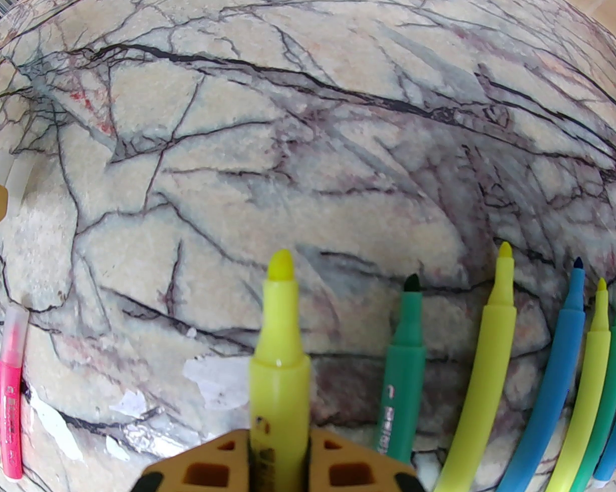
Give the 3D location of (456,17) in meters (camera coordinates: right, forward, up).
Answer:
(0.097, 0.155, 0.143)

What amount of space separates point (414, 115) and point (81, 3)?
12.90 inches

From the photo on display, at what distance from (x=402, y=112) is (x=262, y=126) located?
65mm

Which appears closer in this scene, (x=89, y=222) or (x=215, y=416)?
(x=215, y=416)

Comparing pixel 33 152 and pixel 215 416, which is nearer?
pixel 215 416

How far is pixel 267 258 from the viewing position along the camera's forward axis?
13.3cm

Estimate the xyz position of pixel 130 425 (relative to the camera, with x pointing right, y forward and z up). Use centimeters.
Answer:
(-8.0, 12.1, -8.3)

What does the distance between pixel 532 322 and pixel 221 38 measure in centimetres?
21.6

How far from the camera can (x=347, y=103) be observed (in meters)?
0.14

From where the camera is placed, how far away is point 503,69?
14.5 cm

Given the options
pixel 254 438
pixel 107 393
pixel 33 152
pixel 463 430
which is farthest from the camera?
pixel 33 152

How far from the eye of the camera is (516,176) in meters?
0.13

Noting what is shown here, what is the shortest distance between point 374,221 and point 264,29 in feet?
0.41

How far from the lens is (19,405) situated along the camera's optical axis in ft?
0.41

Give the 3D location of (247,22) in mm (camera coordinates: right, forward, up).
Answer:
(-33, 162, 132)

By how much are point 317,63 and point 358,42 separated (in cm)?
2.8

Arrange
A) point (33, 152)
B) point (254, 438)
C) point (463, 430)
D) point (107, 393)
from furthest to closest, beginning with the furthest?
point (33, 152), point (107, 393), point (463, 430), point (254, 438)

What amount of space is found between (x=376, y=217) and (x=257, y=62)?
0.10 meters

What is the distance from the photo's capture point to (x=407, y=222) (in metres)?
0.13

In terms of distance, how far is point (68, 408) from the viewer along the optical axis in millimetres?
124

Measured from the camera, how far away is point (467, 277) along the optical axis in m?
0.12

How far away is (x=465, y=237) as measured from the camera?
129mm

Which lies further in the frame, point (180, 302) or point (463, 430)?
point (180, 302)
